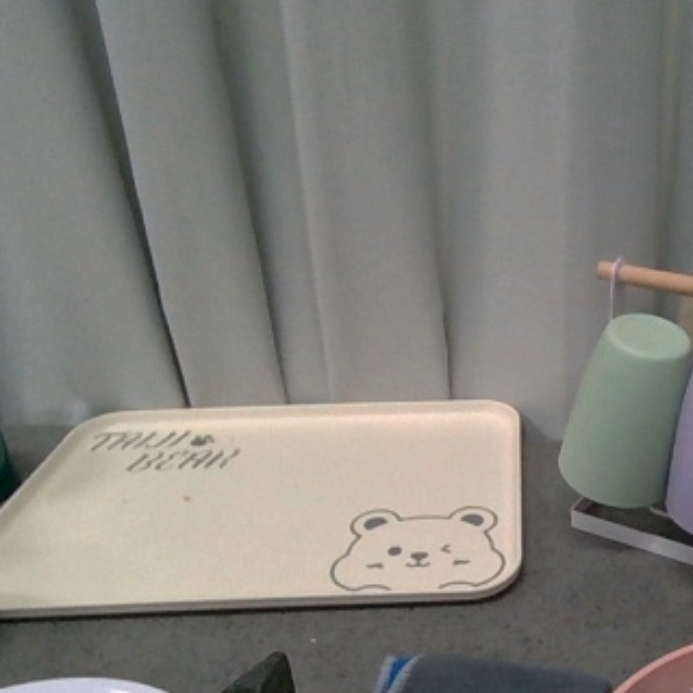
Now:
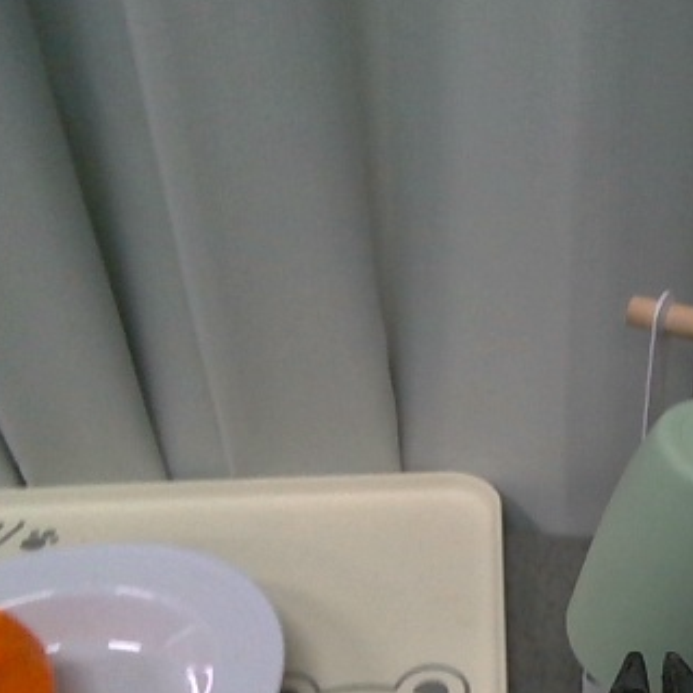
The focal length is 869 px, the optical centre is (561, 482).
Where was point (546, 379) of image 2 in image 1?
[551, 327]
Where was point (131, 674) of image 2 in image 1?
[278, 509]
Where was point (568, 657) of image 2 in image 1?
[562, 502]
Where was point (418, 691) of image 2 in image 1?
[463, 519]
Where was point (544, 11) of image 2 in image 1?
[547, 87]
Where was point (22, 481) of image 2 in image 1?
[188, 403]
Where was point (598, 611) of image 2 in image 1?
[576, 444]
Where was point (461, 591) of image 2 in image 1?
[492, 469]
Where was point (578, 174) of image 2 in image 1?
[570, 188]
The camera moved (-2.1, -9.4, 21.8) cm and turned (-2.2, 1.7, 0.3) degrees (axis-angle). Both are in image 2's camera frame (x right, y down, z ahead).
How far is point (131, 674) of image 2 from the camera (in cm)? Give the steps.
In image 1: (278, 509)
Lens distortion: small
With the camera's turn undone = (278, 509) rotated by (2.2, -1.7, -0.3) degrees = (249, 477)
Parallax in y = 477 - 674 = -197 px
Pixels from centre = 477 - 482 = -5 px
Depth = (focal length * move down - pixels from centre * move ahead) / parallax = (869 * (-9.4) - (-5) * 21.8) / (-197) = (-8168.6 - (-109)) / (-197) = -8059.6 / (-197) = 40.9 cm
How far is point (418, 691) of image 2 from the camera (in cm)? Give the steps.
In image 1: (463, 519)
Lens distortion: small
With the camera's turn undone = (463, 519) rotated by (2.2, -1.7, -0.3) degrees = (437, 486)
Parallax in y = 486 - 691 = -205 px
Pixels from centre = 486 - 482 = 4 px
Depth = (focal length * move down - pixels from centre * move ahead) / parallax = (869 * (-9.4) - 4 * 21.8) / (-205) = (-8168.6 - 87.2) / (-205) = -8255.8 / (-205) = 40.3 cm
